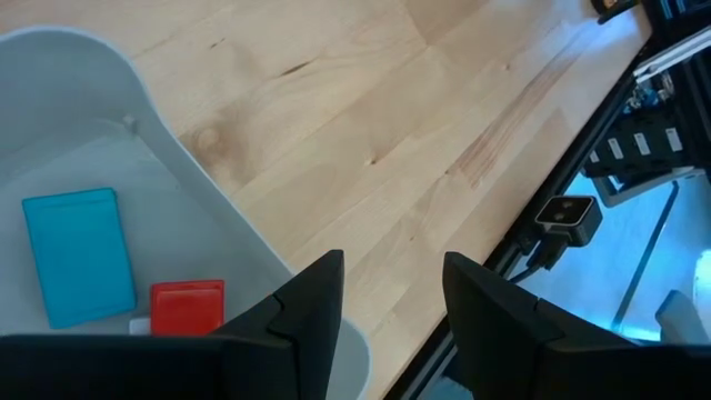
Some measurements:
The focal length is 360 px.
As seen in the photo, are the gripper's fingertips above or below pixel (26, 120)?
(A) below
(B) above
(A) below

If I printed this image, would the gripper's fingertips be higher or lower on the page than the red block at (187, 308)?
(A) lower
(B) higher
(B) higher

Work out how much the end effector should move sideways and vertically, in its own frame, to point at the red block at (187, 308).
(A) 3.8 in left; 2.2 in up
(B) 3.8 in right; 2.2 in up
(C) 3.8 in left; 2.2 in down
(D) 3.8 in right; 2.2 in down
(C) 3.8 in left; 2.2 in down

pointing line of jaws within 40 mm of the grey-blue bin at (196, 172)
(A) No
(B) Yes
(A) No

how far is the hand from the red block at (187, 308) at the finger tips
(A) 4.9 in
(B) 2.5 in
(A) 4.9 in

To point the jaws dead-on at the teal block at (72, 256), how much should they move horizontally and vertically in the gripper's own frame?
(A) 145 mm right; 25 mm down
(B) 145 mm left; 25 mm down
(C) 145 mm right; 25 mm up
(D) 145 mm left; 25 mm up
(B) 145 mm left; 25 mm down

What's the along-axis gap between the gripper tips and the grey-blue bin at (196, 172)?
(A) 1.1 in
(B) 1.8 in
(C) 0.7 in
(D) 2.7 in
(D) 2.7 in

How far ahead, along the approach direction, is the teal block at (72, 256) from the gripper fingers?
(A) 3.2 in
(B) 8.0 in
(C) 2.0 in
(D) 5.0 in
(C) 2.0 in

